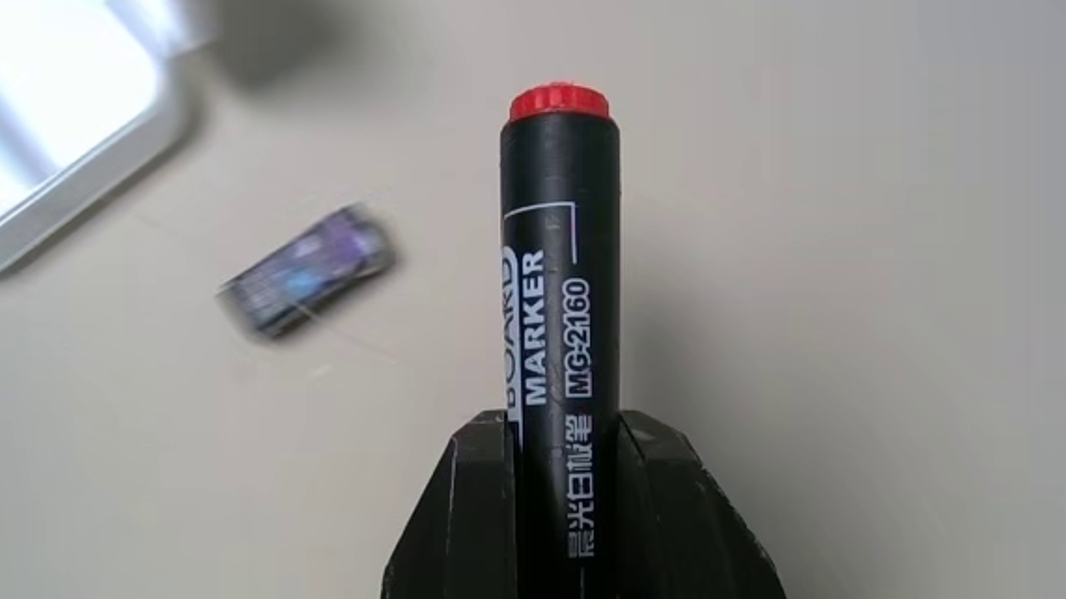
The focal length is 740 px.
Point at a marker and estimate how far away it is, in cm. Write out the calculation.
Location: (559, 133)
Edge pixels: (508, 411), (616, 410)
Span in the image = sqrt((616 - 508)^2 + (411 - 410)^2) = 108 px
Real span: about 1.6 cm
Depth = focal length * real span / span in the image = 740 * 1.6 / 108 = 11.0 cm
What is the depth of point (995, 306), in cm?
22.3
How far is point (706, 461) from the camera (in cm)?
21.5
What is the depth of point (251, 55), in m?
0.21
